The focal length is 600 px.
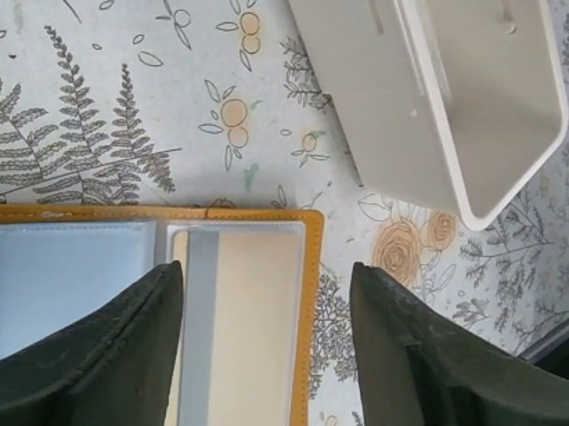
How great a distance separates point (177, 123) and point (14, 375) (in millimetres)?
156

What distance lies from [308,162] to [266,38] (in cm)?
5.7

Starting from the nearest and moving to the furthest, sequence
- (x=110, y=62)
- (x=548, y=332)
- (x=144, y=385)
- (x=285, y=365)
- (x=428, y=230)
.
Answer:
(x=144, y=385) → (x=110, y=62) → (x=285, y=365) → (x=428, y=230) → (x=548, y=332)

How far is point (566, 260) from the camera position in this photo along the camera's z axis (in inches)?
17.77

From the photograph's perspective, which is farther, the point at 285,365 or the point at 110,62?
the point at 285,365

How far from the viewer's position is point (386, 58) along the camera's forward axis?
0.223 m

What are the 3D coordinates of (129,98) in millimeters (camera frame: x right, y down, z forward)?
(-55, -40, 209)

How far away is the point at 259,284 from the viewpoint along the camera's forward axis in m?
0.237

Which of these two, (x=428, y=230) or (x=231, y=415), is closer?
(x=231, y=415)

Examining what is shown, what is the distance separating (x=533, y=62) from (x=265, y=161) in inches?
5.45

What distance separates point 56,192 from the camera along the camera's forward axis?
0.197 m

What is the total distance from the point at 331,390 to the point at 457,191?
0.400ft

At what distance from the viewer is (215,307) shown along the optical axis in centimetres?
22.7

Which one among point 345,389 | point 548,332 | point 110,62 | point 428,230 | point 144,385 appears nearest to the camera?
point 144,385

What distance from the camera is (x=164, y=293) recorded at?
12.0 cm

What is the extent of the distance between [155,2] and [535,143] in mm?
187

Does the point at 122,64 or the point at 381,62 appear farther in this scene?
the point at 381,62

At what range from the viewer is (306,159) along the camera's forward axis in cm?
26.7

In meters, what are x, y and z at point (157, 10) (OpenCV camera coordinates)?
(-0.046, -0.073, 0.212)

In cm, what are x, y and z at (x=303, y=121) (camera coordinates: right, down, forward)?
(0.8, -4.1, 26.3)

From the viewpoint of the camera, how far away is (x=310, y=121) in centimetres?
26.7

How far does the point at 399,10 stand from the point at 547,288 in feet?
0.994

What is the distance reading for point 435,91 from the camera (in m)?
0.219
